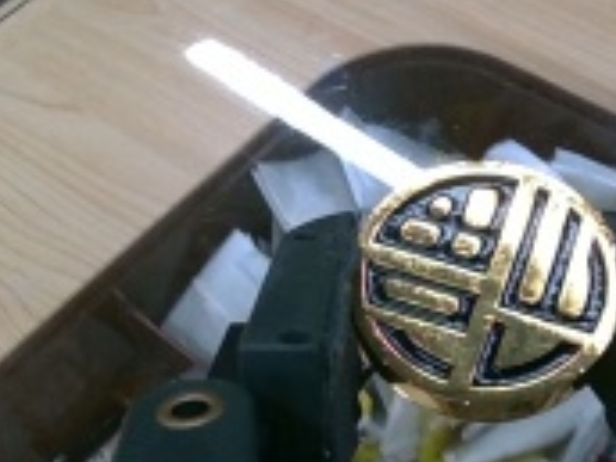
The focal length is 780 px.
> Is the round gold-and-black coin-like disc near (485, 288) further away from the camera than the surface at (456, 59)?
No.
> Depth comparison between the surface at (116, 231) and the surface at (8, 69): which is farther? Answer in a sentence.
Of the pair the surface at (116, 231) and the surface at (8, 69), the one farther out is the surface at (8, 69).
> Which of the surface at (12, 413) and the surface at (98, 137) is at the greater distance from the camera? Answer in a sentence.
For the surface at (12, 413) versus the surface at (98, 137), the deeper object is the surface at (98, 137).
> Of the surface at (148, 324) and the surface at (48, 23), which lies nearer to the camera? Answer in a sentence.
Of the surface at (148, 324) and the surface at (48, 23), the shallower in depth is the surface at (148, 324).
